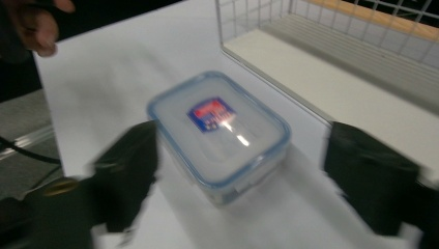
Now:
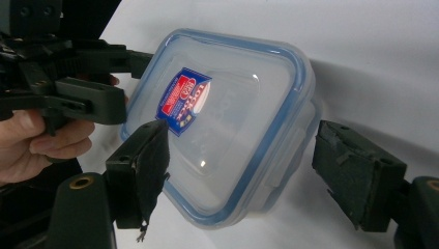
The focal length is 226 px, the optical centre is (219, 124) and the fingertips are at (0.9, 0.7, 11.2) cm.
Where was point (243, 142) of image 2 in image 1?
[243, 155]
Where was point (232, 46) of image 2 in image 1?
[254, 104]
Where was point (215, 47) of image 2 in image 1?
[244, 98]
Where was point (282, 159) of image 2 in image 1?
[258, 173]
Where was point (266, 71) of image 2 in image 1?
[269, 127]
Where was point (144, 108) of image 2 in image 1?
[177, 103]
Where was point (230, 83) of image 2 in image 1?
[247, 122]
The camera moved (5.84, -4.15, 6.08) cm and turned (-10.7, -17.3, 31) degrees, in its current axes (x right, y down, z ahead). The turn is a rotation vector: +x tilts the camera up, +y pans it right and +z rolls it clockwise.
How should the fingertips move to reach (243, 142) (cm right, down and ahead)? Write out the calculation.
Match in image 1: (243, 155)
Lens distortion: small
Corrected for the turn = (243, 155) rotated by (10.7, 17.3, -31) degrees = (316, 78)
Parallax in x = 316 − 243 = 73 px
Pixels from centre = 316 − 219 = 97 px
Depth = (focal length × move right − pixels from centre × move ahead) ÷ parallax = (226 × 5.84 − 97 × 6.08) ÷ 73 = (1319.84 − 589.76) ÷ 73 = 730.08 ÷ 73 = 10.0 cm
Right of the camera = (x − centre x) × depth ÷ focal length = (243 − 219) × 10.0 ÷ 226 = 1.1 cm
Down from the camera = (y − centre y) × depth ÷ focal length = (142 − 124) × 10.0 ÷ 226 = 0.8 cm
From the fingertips = (right, down, depth) − fingertips = (1.1, 0.8, 10.0) − (0.9, 0.7, 11.2) = (0.2, 0.1, -1.2) cm
Between the fingers? yes
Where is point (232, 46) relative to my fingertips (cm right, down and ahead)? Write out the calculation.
Match in image 1: (254, 104)
Lens distortion: small
Corrected for the turn = (254, 104) rotated by (10.7, 17.3, -31) degrees = (299, 21)
Parallax in x = 299 − 232 = 67 px
Pixels from centre = 299 − 219 = 80 px
Depth = (focal length × move right − pixels from centre × move ahead) ÷ parallax = (226 × 5.84 − 80 × 6.08) ÷ 67 = (1319.84 − 486.4) ÷ 67 = 833.44 ÷ 67 = 12.4 cm
Right of the camera = (x − centre x) × depth ÷ focal length = (232 − 219) × 12.4 ÷ 226 = 0.7 cm
Down from the camera = (y − centre y) × depth ÷ focal length = (46 − 124) × 12.4 ÷ 226 = -4.3 cm
From the fingertips = (right, down, depth) − fingertips = (0.7, -4.3, 12.4) − (0.9, 0.7, 11.2) = (-0.2, -5.0, 1.2) cm
Between the fingers? no
